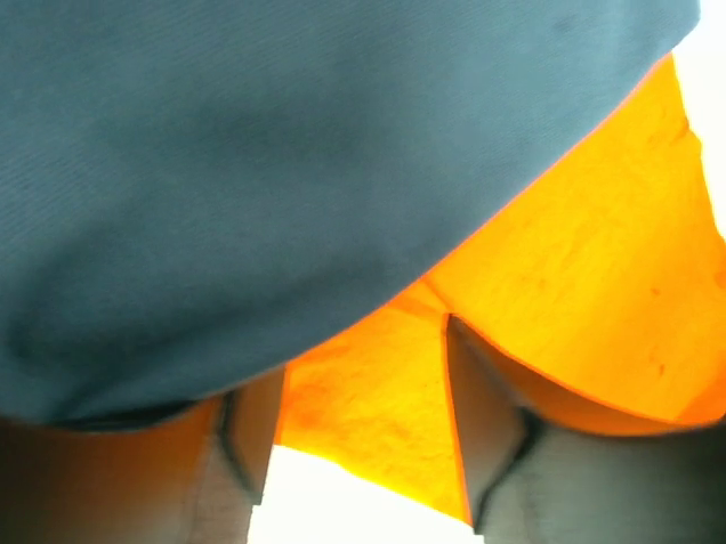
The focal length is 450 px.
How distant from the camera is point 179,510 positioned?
2.66 inches

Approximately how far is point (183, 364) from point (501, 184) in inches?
3.02

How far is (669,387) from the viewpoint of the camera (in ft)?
1.457

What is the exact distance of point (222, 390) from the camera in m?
0.085

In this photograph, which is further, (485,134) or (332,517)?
(332,517)

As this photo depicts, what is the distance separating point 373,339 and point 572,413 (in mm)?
159

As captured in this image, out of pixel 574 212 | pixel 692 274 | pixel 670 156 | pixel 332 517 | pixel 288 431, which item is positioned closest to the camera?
pixel 288 431

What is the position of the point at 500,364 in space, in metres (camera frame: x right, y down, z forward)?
(0.032, 0.021, 0.103)

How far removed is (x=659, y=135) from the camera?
0.987ft

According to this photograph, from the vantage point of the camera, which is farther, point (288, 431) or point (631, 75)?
point (288, 431)

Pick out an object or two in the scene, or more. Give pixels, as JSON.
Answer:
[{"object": "grey-blue t-shirt", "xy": [283, 147]}]

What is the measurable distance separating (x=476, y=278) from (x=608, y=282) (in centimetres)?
13.8

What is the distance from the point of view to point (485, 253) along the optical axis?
0.252 metres

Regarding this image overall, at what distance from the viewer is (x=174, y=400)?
0.078 metres

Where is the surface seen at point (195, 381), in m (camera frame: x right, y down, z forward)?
(-0.031, 0.020, 0.083)

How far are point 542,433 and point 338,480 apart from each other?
0.211 m

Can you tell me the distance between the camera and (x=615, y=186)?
29.4 centimetres

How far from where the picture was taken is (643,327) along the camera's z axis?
0.378m
